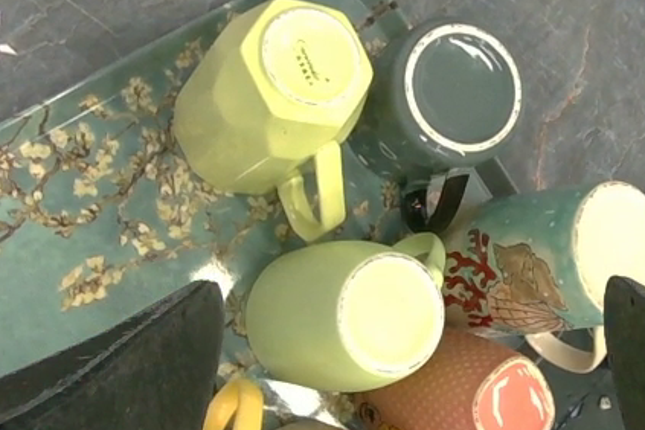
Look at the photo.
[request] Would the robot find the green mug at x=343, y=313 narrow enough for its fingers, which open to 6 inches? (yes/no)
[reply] Yes.
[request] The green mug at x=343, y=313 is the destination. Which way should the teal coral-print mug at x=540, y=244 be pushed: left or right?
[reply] Left.
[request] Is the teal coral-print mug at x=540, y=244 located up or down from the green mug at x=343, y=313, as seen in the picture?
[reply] Up.
